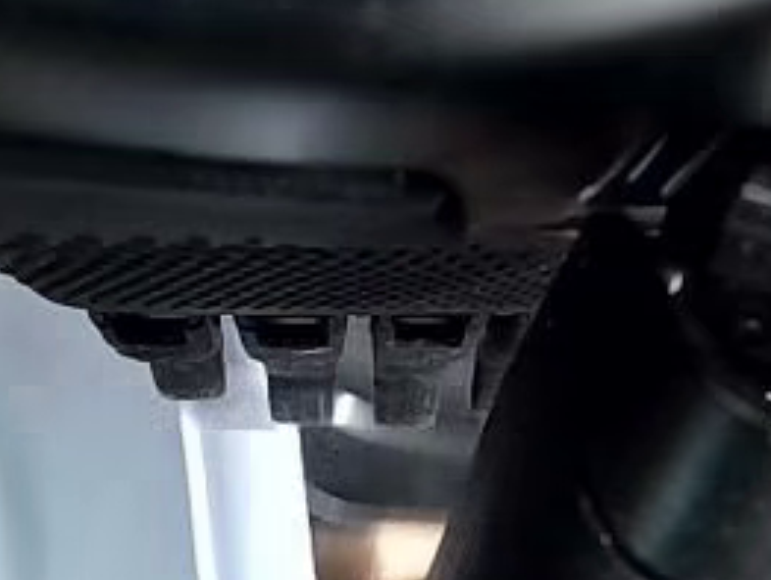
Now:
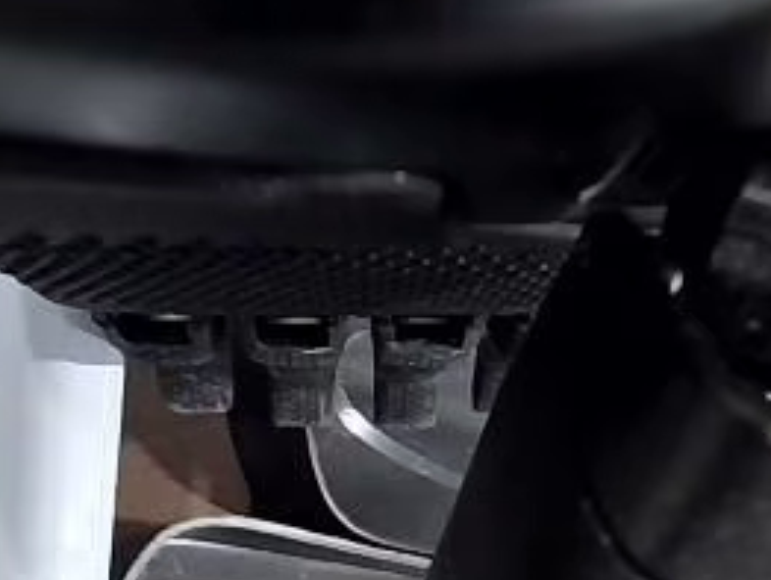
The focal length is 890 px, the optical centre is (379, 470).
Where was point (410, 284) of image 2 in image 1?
on the gripper
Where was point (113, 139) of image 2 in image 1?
on the gripper
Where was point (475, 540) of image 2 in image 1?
on the gripper
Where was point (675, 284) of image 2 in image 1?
on the gripper
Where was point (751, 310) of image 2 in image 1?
on the gripper
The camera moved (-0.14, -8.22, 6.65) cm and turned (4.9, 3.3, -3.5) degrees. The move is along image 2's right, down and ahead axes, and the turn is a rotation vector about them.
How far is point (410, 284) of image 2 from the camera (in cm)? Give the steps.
Same point in image 1: it moves with the camera, so can't triangulate
Depth ~ 9.2 cm
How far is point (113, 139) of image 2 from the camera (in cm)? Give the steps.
Same point in image 1: it moves with the camera, so can't triangulate
Depth ~ 6.1 cm
